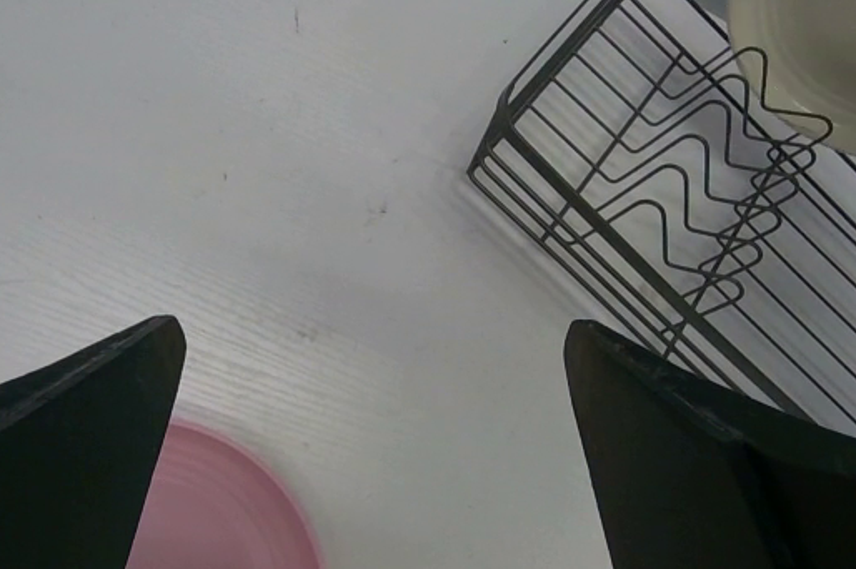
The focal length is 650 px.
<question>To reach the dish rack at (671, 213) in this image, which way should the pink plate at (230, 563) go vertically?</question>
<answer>Up.</answer>
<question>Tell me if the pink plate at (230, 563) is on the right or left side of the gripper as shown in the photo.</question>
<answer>Left.</answer>
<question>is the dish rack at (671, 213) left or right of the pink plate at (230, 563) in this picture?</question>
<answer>Right.</answer>
